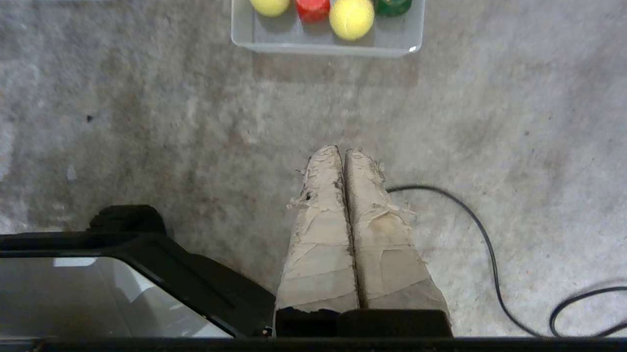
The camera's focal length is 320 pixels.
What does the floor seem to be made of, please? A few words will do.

Bare grey concrete

Is the gap between the camera and point (206, 156) smaller than 70 centimetres? Yes or no?

yes

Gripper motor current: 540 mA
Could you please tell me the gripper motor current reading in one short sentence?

The gripper motor current is 540 mA.

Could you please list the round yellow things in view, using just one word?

Balls

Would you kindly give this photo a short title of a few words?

Gripper facing a bin of balls

